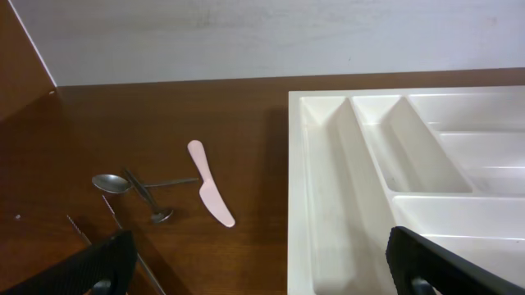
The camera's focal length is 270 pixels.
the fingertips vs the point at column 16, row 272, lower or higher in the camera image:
Higher
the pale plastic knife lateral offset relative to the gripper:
Left: 6.8cm
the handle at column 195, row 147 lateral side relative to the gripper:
Left
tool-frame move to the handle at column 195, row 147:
Left: 10.3cm, down: 10.4cm, forward: 29.1cm
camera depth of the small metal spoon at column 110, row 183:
34.7cm
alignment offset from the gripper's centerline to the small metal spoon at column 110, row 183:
Left: 20.2cm, down: 12.2cm
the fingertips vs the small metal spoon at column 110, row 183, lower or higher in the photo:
Lower
